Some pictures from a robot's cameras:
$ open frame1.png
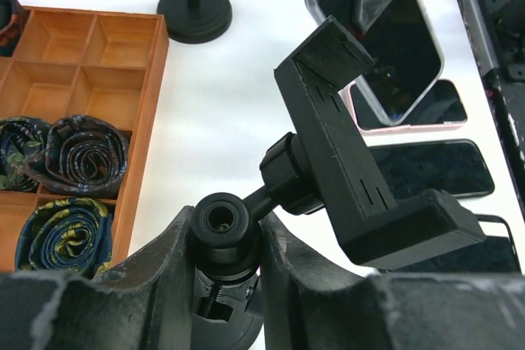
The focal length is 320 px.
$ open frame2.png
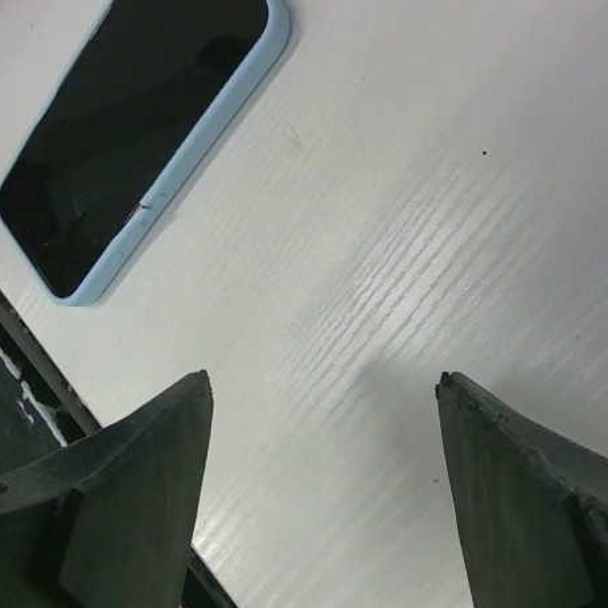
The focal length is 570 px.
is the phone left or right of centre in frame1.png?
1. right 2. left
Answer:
1
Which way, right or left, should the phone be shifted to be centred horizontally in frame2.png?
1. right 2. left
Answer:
1
